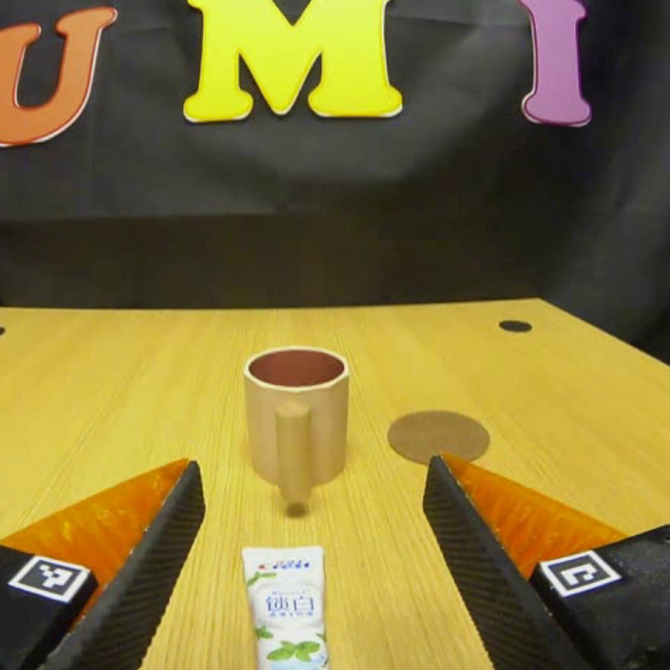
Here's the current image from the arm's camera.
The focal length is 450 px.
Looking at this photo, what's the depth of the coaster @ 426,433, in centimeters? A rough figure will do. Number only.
36
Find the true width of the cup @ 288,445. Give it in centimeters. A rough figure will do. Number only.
7
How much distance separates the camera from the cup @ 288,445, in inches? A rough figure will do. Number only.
10
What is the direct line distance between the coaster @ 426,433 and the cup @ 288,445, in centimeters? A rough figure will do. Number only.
16
